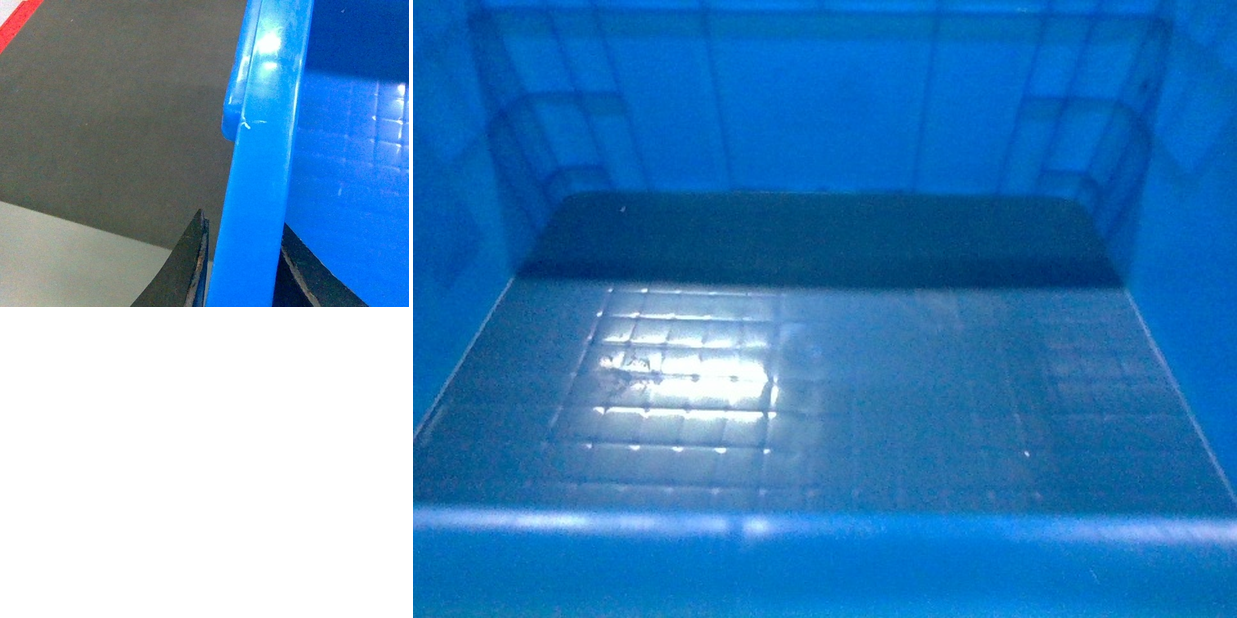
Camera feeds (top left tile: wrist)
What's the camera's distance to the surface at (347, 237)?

around 209 millimeters

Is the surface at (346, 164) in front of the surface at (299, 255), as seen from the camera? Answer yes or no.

no

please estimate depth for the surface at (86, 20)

around 501 millimeters

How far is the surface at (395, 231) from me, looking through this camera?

around 209 millimeters

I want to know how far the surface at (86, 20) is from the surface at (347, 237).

around 565 millimeters

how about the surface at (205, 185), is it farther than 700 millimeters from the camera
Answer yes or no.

no

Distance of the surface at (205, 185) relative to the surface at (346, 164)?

around 172 millimeters

